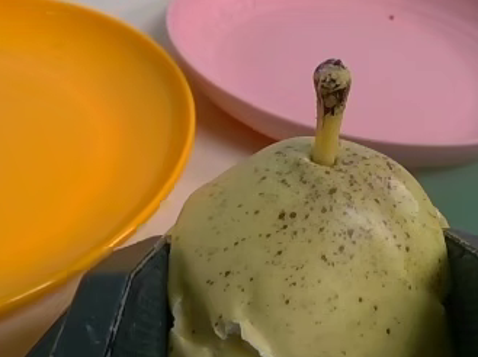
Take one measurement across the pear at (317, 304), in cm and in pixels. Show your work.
Real span ≈ 4.5 cm
Endpoints: (174, 322), (447, 288)
Apparent span = √((447 - 174)² + (322 - 288)²) = 275 px
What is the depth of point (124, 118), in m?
0.226
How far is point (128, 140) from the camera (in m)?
0.216
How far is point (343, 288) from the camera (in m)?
0.085
